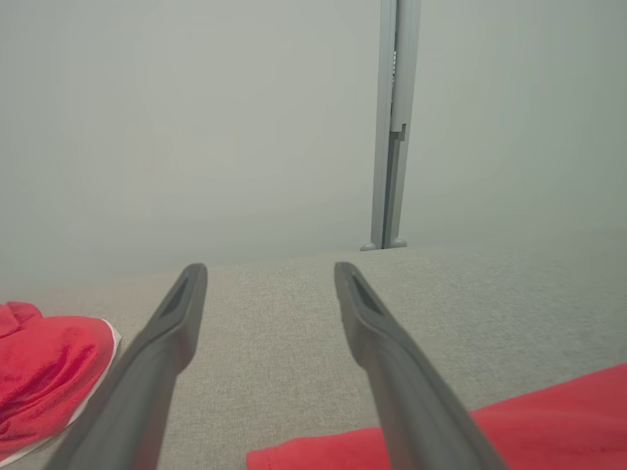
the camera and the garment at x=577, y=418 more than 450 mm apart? no
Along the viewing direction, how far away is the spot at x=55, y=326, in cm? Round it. I'd say 22 cm.
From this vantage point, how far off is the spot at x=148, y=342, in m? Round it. Depth: 0.07 m.
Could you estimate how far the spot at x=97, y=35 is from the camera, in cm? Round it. 49 cm from the camera.
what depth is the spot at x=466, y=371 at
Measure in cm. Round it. 24 cm.
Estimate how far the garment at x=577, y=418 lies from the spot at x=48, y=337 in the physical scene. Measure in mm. approx 358 mm
